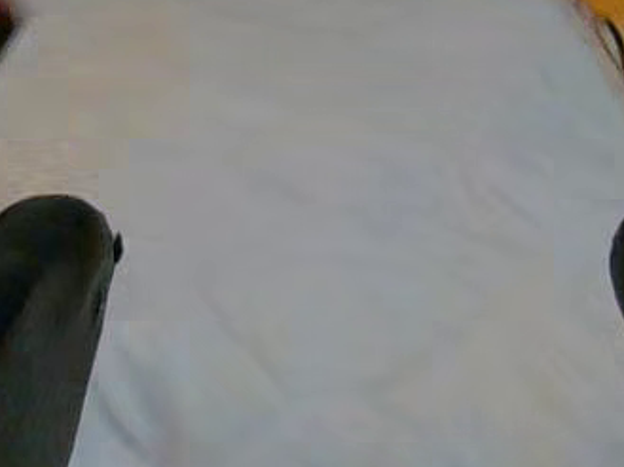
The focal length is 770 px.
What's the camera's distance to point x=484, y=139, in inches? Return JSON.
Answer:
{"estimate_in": 19.1}
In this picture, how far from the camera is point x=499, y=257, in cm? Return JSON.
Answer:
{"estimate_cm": 39.0}
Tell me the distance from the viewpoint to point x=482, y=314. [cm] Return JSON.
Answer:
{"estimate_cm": 36.0}
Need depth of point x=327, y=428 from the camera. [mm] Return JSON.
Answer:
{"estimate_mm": 318}
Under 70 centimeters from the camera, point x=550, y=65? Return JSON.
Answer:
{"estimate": true}
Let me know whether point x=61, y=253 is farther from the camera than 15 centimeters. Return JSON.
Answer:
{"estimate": false}
